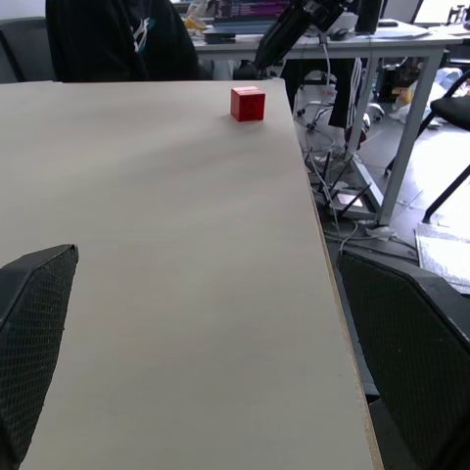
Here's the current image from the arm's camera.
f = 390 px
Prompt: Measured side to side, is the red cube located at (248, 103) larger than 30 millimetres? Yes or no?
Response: yes

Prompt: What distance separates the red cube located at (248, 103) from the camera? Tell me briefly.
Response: Depth: 458 millimetres.

